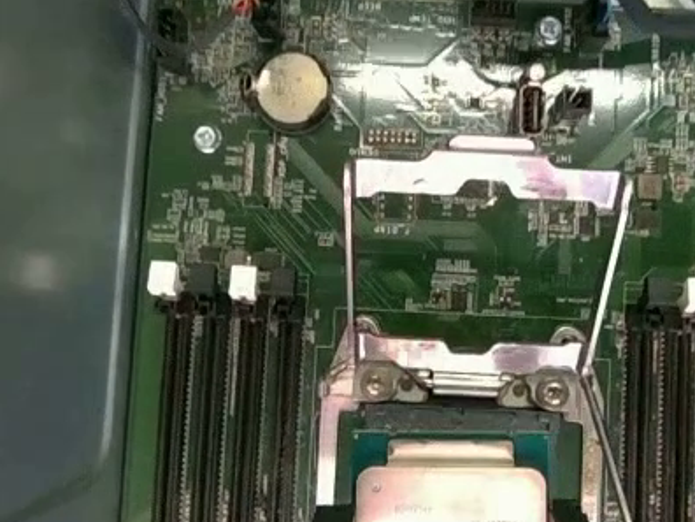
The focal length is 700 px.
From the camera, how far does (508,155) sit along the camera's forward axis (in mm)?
141

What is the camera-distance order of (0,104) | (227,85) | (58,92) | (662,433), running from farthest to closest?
1. (227,85)
2. (662,433)
3. (58,92)
4. (0,104)

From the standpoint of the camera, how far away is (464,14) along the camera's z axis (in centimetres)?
19.4

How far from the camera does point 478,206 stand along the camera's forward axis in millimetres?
190

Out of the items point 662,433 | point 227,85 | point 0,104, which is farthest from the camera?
point 227,85

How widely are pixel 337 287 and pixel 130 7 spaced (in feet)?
0.29

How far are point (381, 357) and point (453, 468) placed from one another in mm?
40

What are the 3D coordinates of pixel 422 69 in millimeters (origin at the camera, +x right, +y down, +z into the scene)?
(21, -54, 194)

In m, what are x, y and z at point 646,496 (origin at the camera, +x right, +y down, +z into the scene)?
(0.079, 0.062, 0.178)

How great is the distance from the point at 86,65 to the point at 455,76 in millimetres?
95

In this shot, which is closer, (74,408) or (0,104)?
(0,104)

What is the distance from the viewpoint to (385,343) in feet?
0.61

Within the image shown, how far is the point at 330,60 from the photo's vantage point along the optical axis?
0.647ft

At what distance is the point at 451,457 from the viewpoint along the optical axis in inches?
6.20

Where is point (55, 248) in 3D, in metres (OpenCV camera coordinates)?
(-0.064, -0.003, 0.159)

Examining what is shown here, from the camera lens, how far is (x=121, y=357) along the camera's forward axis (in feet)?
0.63

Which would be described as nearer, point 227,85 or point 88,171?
point 88,171

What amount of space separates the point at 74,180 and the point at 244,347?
60 mm

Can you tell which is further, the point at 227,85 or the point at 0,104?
the point at 227,85

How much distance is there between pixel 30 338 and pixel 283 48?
10.2 cm

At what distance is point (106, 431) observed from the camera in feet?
0.62

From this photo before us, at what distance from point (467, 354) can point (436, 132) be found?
0.202 feet

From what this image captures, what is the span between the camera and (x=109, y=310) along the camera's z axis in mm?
187
